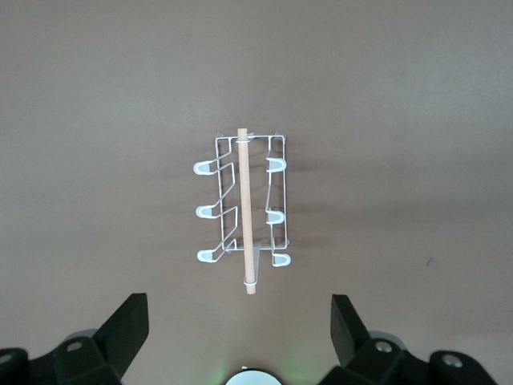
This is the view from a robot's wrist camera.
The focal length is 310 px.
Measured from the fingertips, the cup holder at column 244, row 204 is 0.289 m away.
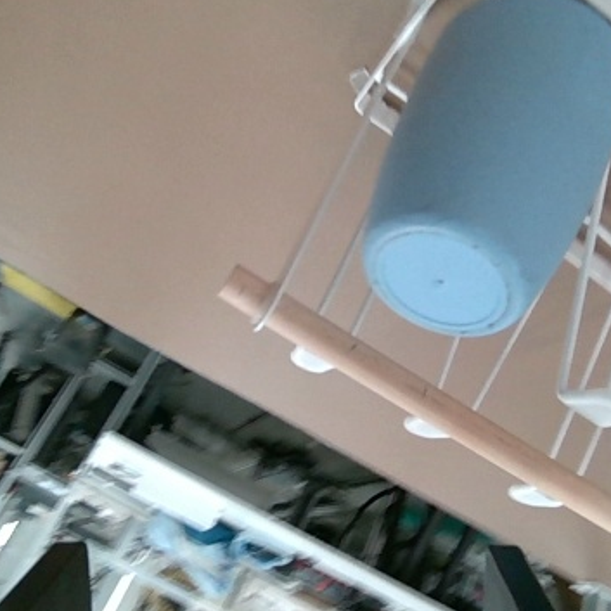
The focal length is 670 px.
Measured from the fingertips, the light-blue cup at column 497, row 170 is 0.125 m away.
